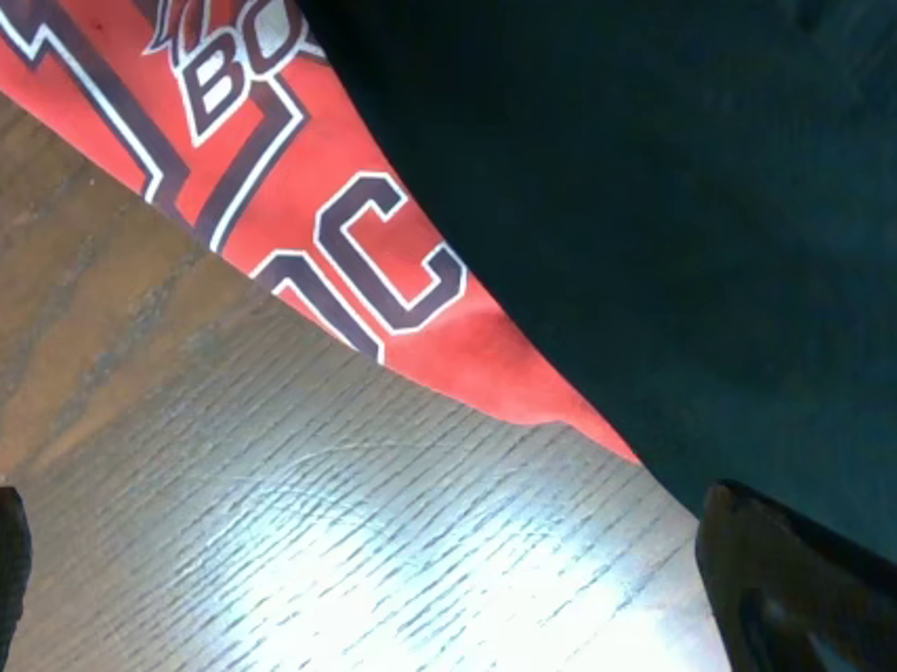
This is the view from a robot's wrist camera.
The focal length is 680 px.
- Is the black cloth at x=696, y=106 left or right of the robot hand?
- Right.
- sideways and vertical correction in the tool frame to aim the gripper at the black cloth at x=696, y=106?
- Right 3.9 inches, then up 1.5 inches.
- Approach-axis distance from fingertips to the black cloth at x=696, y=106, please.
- 5.2 inches.
